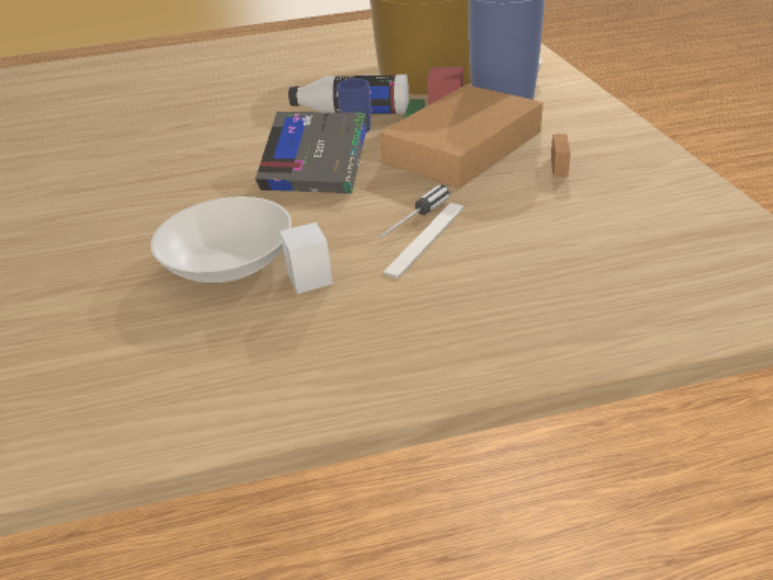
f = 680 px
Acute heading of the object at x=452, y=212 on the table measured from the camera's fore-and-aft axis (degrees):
34°
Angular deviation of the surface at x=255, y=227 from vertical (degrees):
52°
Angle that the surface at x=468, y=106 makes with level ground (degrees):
0°
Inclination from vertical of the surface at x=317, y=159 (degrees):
68°
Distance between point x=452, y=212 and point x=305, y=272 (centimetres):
21 centimeters
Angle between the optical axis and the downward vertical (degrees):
53°
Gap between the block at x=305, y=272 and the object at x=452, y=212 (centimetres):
5 centimeters
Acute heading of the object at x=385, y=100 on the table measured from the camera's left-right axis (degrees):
7°
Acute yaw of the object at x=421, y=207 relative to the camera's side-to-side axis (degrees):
51°
